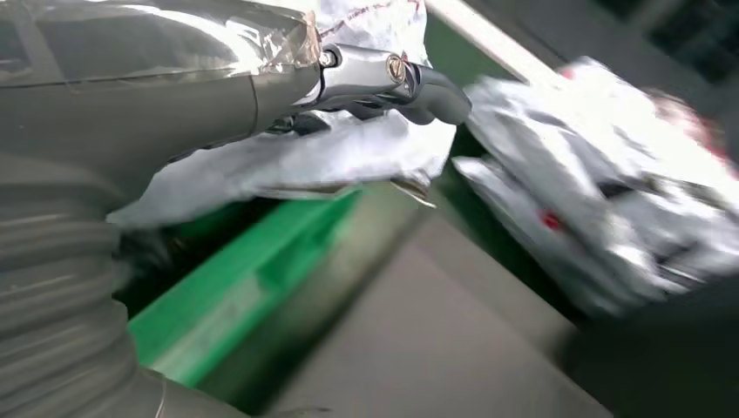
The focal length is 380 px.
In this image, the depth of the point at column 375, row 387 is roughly 24.5cm.
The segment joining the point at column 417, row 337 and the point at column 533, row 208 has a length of 16.5cm.
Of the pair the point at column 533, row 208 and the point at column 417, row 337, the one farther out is the point at column 533, row 208.
